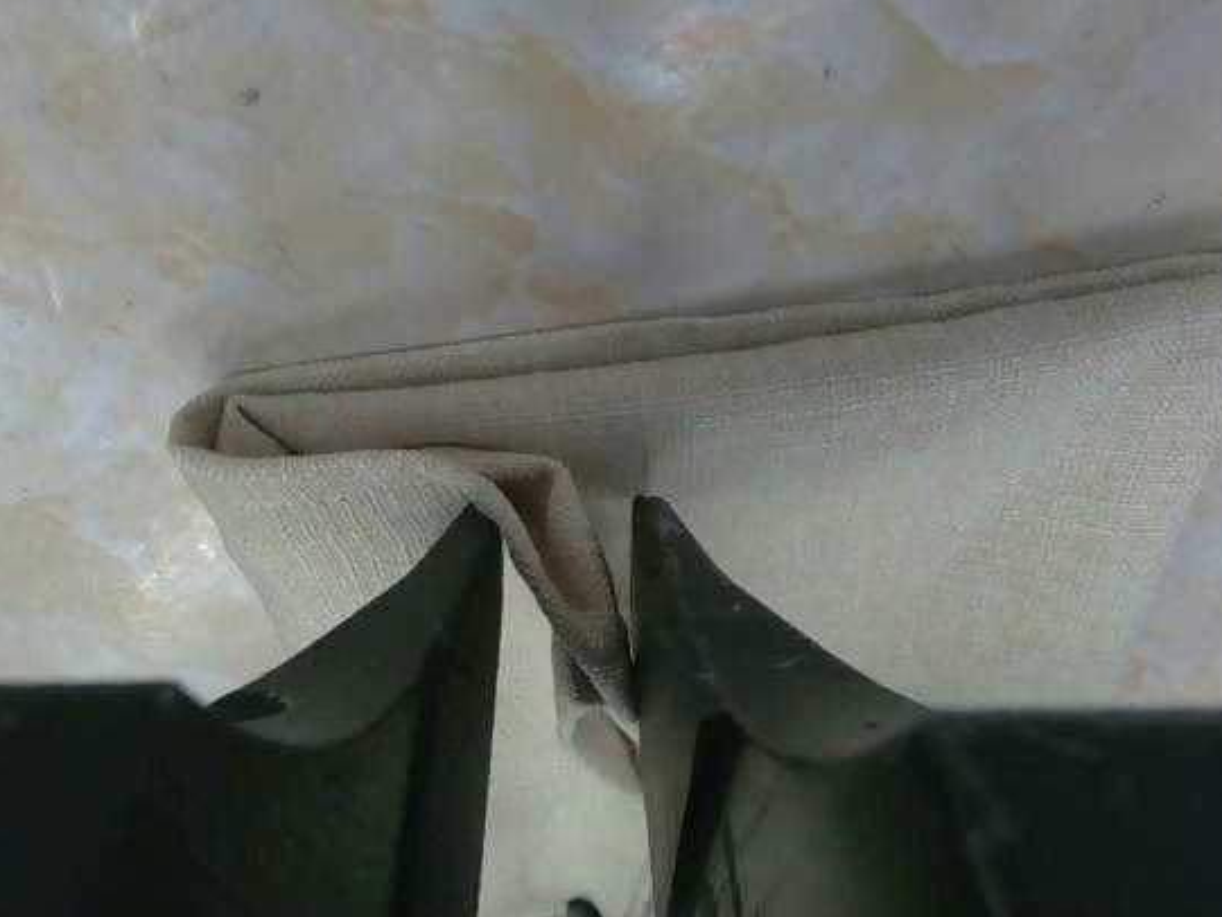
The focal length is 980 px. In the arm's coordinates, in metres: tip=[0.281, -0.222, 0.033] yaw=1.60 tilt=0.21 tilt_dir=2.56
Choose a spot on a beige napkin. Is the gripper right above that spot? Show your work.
Beige napkin: pixel (927, 457)
Where the gripper would land: (566, 519)
Offset right in the picture ≈ 0.062 m
Offset up in the picture ≈ -0.003 m
Picture right, in the arm's axes = (cos(yaw), sin(yaw)) = (cos(1.60), sin(1.60)) = (-0.029, 1.000)
Picture up, in the arm's axes = (-sin(yaw), cos(yaw)) = (-1.000, -0.029)
Move = offset right × picture right + offset up × picture up = 0.062 × (-0.029, 1.000) + (-0.003) × (-1.000, -0.029) = (0.001, 0.062) m
Target = tip + move = (0.281, -0.222) + (0.001, 0.062) = (0.282, -0.160) m
Distance to move = √(0.001² + 0.062²) = 0.062 m
Lined up (within 0.02 m)? 0.062 ≥ 0.02, so no
